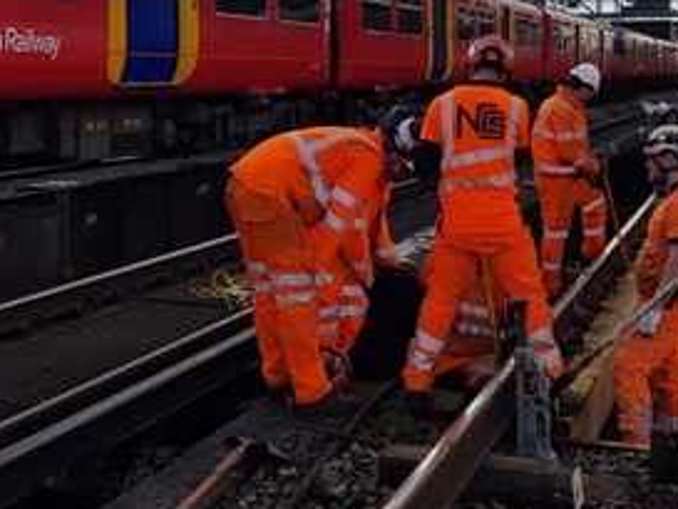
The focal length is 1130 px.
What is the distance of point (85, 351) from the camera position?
664 centimetres

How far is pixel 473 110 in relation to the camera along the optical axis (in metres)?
5.65

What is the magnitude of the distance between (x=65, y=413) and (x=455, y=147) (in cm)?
228

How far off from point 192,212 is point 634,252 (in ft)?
13.6

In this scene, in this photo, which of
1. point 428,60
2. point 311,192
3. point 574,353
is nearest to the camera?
point 311,192

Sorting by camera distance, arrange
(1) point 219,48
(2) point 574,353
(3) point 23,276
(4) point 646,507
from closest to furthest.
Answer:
(4) point 646,507 → (2) point 574,353 → (3) point 23,276 → (1) point 219,48

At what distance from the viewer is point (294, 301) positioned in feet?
17.6

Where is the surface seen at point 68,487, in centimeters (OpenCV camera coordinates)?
(-123, 105, 531)

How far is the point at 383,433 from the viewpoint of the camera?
17.4 ft

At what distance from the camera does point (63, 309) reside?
300 inches

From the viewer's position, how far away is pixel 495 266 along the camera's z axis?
18.8 ft

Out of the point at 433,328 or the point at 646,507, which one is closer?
the point at 646,507

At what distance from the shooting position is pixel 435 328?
562 centimetres

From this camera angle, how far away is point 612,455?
503cm

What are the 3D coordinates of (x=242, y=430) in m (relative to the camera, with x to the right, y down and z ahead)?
(-0.44, 0.80, 5.30)

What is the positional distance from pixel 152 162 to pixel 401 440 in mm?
6809

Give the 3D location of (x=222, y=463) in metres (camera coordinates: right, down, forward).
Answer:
(-0.48, 0.85, 4.76)

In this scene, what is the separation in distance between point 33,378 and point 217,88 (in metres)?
6.75

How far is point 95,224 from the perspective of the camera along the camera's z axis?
30.4 feet

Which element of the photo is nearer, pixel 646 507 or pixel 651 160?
pixel 646 507

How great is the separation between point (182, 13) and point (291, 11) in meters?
2.73

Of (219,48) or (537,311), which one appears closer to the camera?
(537,311)

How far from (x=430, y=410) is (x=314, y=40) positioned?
9.75 meters
